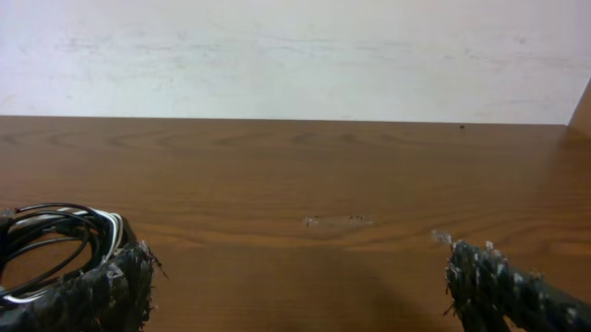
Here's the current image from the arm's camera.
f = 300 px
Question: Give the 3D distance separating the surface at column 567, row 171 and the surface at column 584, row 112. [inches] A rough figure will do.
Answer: About 8 inches.

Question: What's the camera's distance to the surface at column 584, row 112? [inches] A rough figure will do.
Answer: About 22 inches.

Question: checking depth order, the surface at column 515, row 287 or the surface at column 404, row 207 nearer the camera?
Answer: The surface at column 515, row 287.

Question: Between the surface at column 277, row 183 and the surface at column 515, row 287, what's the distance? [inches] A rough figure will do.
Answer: About 14 inches.

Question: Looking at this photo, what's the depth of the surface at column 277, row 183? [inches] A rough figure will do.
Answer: About 17 inches.

